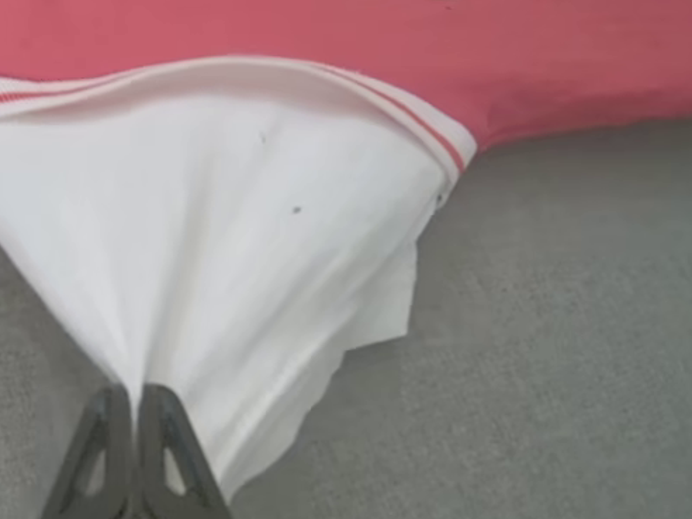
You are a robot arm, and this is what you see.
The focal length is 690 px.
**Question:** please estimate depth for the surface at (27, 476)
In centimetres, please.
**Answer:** 13.3

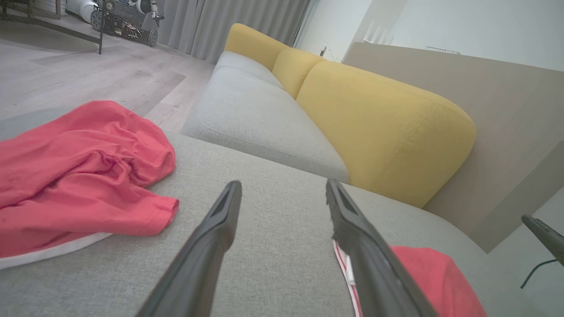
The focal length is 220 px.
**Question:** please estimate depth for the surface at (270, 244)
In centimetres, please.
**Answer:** 25.8

